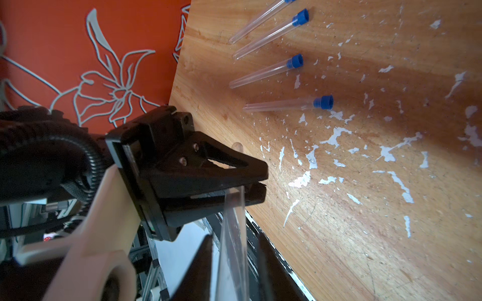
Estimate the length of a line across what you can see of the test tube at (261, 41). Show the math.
Actual span: about 15.5 cm
Opposite edges: (235, 58), (308, 13)
Span in pixels = sqrt((308 - 235)^2 + (58 - 13)^2) = 86 px
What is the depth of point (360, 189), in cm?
19.3
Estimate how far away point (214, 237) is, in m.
0.392
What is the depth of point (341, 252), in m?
0.205
